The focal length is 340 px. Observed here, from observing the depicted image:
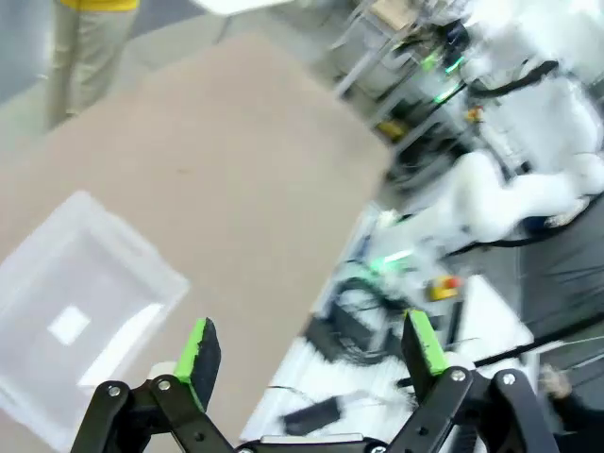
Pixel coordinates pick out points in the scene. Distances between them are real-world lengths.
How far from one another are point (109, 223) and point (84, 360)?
0.20m

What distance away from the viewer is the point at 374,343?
834 millimetres

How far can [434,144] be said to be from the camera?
2331mm

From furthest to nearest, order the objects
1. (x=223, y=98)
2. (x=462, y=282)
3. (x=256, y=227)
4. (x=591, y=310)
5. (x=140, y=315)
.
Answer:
(x=591, y=310), (x=462, y=282), (x=223, y=98), (x=256, y=227), (x=140, y=315)

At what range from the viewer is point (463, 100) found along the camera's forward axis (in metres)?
2.15

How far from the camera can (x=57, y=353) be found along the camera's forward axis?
36.0 cm

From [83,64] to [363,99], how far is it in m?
2.29

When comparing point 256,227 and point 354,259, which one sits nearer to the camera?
point 256,227

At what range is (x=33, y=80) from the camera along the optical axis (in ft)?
4.19

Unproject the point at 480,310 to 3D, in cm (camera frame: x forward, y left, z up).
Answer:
(108.6, -63.9, -28.1)

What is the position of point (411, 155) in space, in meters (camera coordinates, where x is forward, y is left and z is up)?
(2.493, -0.838, 0.584)

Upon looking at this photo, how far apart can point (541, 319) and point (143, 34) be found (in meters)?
3.95

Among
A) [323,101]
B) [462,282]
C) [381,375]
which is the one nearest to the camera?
[381,375]

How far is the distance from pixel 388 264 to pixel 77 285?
31.57 inches

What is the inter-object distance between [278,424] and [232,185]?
1.614 ft

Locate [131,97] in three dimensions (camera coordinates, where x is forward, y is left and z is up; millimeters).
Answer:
(600, 346, 272)

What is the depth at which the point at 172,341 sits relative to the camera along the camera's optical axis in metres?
0.46

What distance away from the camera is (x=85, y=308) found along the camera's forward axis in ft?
1.35

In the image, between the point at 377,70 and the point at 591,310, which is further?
the point at 377,70

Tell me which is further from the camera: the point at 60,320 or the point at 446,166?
the point at 446,166

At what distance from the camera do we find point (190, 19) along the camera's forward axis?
6.883 ft

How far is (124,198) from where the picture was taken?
0.51 metres

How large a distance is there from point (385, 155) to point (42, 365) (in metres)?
0.96
